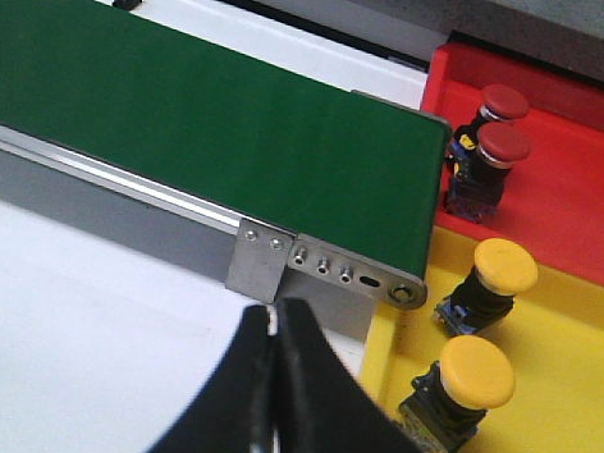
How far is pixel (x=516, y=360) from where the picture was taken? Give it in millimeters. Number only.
422
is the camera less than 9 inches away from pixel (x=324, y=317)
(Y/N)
N
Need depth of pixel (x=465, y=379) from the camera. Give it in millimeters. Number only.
316
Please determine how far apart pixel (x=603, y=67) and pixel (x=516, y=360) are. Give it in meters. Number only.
0.30
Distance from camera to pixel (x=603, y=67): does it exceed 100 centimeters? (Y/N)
N
